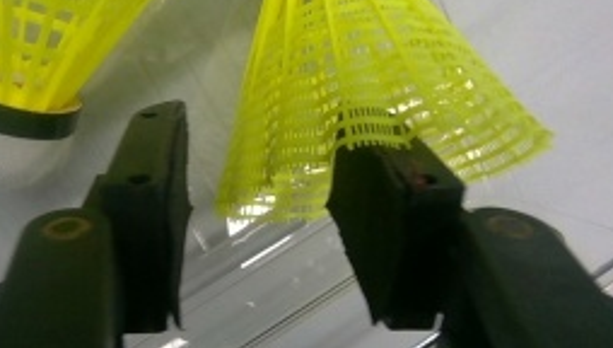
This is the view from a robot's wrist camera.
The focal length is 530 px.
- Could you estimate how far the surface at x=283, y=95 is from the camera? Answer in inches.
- Roughly 4.0 inches from the viewpoint.
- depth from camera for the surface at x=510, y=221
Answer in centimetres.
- It's 8.4 centimetres away.
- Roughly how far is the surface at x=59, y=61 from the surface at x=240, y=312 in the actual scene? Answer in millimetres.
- About 88 millimetres apart.
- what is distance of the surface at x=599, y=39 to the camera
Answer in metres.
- 0.178 metres or so.
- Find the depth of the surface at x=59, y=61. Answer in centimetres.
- 9.5 centimetres.
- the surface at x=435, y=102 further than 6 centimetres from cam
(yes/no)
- Yes
